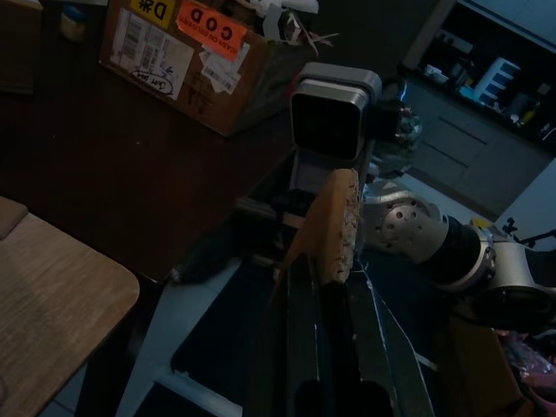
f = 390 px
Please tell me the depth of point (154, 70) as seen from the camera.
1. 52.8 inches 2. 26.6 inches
2

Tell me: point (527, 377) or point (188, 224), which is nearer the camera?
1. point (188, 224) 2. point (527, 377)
1

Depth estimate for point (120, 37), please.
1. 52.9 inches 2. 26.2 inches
2

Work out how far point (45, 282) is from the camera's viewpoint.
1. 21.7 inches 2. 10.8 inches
2

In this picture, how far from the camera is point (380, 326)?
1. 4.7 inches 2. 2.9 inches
2

